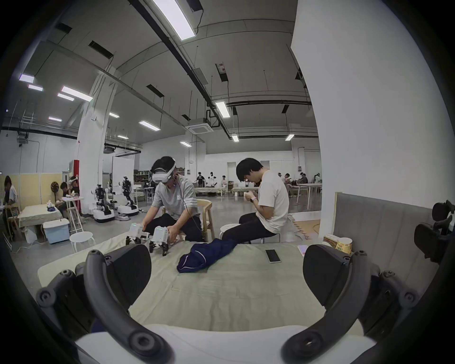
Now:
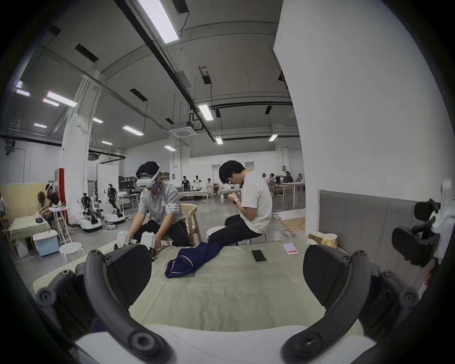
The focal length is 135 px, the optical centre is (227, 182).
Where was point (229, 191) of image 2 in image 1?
[243, 189]
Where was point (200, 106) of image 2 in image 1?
[217, 103]
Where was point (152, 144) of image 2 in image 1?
[168, 139]
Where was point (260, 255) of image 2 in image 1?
[274, 254]
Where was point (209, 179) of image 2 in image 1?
[224, 176]
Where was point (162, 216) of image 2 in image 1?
[177, 210]
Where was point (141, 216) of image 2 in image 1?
[154, 209]
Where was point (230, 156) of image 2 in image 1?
[246, 154]
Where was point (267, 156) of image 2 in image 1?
[283, 156]
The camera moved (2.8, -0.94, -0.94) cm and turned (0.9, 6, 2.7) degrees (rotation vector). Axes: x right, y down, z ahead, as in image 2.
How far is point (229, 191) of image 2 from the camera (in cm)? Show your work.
In image 1: (243, 189)
Lens distortion: small
Without the rotation = (243, 189) rotated by (-0.9, -6, -2.7) degrees = (229, 191)
Parallax in x = 229 - 229 = 0 px, too small to triangulate
Depth ≈ 781.3 cm
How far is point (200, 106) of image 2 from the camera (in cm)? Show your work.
In image 1: (217, 103)
Lens distortion: too large to triangulate
Depth ≈ 381.0 cm
